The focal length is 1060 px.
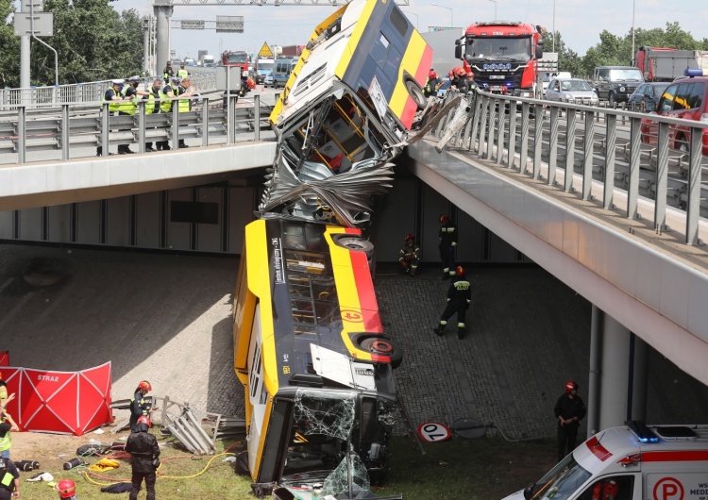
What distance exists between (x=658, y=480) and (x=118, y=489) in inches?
292

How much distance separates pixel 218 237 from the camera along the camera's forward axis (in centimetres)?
2700

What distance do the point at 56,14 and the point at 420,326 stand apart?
119 feet

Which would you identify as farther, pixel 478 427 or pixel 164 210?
pixel 164 210

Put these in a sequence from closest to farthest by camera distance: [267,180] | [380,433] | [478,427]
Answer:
[380,433]
[478,427]
[267,180]

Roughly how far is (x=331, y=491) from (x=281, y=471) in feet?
2.89

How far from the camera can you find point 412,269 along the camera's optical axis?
23906mm

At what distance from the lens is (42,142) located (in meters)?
17.1

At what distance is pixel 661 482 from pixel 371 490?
15.6 feet

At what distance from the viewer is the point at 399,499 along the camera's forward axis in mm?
12109

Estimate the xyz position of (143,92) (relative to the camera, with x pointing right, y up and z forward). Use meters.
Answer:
(-4.47, 3.33, 22.42)

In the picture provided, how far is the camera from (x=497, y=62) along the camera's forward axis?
3428 centimetres

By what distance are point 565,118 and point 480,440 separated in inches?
250

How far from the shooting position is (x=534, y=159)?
13734 mm

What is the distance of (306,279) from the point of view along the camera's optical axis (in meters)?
16.1

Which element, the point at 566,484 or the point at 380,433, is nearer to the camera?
the point at 566,484

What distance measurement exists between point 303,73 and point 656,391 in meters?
10.2

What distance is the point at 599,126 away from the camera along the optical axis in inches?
461

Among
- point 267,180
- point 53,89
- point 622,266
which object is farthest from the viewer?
point 53,89

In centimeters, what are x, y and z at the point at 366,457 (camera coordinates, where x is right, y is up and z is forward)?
(16, -267, 1364)

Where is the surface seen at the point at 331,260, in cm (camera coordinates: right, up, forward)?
(-35, -17, 1670)

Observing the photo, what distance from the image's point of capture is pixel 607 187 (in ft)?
35.5

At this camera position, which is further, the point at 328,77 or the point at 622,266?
the point at 328,77
